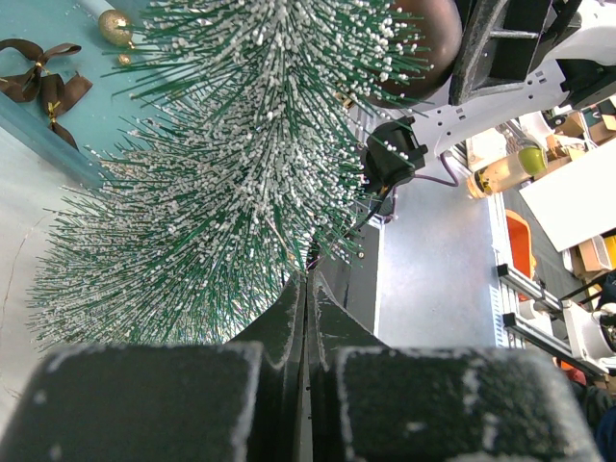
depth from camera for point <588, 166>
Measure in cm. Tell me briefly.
The z-distance from the camera to point <588, 166> is 323.7cm.
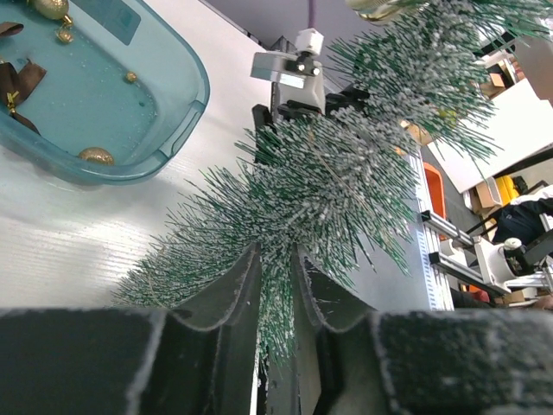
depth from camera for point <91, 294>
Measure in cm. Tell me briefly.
The z-distance from the camera to point <91, 294> is 33.5cm.
